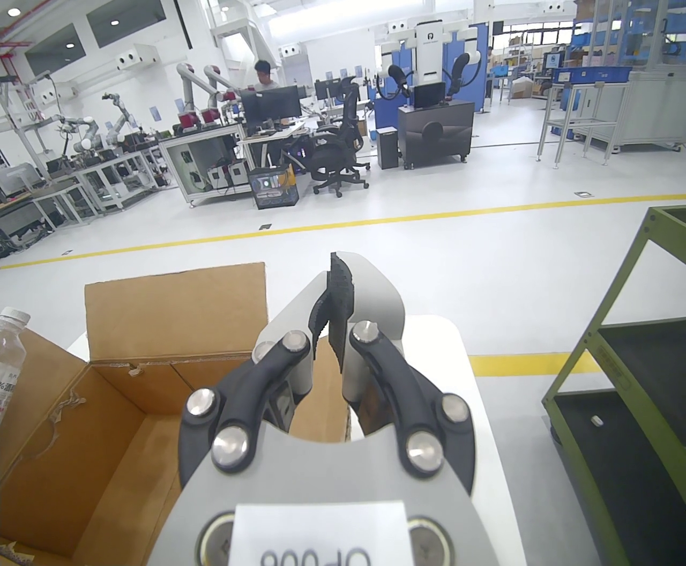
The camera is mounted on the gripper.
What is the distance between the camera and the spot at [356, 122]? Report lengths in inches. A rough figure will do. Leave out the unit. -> 112
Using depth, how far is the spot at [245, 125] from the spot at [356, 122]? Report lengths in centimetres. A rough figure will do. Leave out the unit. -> 127
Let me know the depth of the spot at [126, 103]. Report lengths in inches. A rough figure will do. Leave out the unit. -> 207
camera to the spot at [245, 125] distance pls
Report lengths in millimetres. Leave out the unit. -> 2913
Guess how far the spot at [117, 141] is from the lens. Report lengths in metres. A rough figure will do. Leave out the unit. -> 4.48
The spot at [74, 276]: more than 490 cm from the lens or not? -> No.
